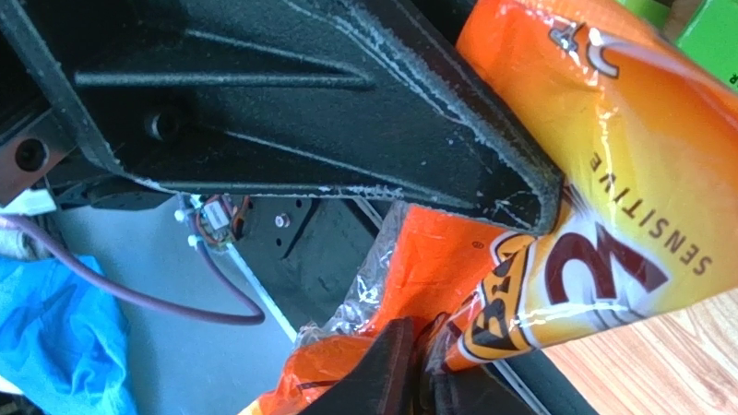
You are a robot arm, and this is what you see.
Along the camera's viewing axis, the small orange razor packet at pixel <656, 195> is 8 centimeters out.
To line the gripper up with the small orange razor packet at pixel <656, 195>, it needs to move 3 centimeters right.
